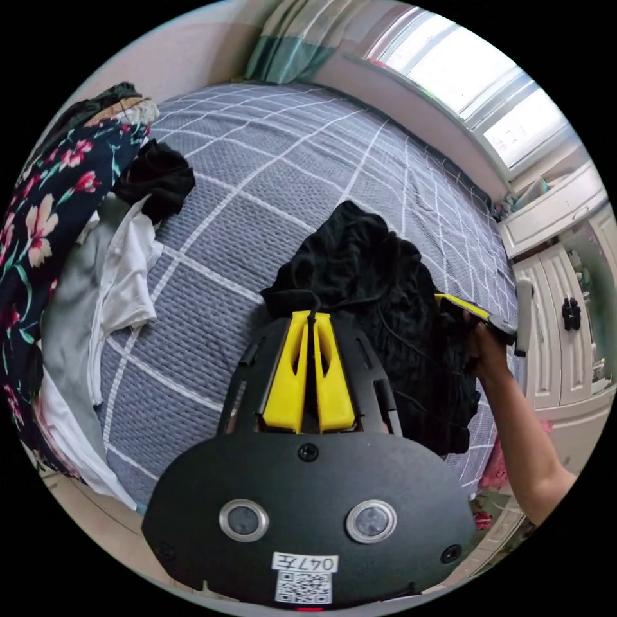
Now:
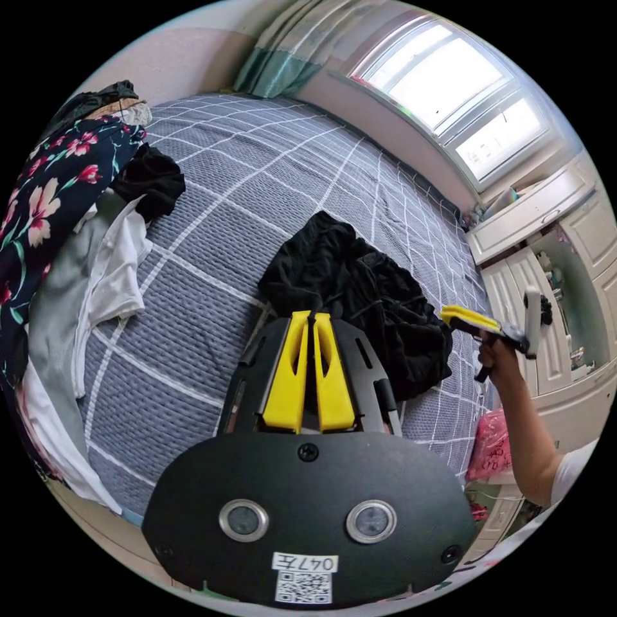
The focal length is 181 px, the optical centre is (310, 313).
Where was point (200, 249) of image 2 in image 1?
[213, 248]
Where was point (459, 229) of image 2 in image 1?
[491, 218]
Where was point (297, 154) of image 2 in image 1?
[318, 139]
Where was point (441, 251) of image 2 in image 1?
[474, 243]
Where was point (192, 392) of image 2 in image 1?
[207, 401]
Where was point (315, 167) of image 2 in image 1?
[338, 152]
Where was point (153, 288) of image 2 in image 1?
[166, 294]
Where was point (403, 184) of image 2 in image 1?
[432, 169]
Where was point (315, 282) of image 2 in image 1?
[342, 282]
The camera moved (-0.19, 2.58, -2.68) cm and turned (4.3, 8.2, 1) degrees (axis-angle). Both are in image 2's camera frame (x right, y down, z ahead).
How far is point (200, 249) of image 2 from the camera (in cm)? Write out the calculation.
Same point in image 1: (213, 248)
Lens distortion: too large to triangulate
Depth ≈ 24.1 cm
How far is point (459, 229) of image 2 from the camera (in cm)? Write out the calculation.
Same point in image 1: (491, 218)
Lens distortion: too large to triangulate
Depth ≈ 112.0 cm
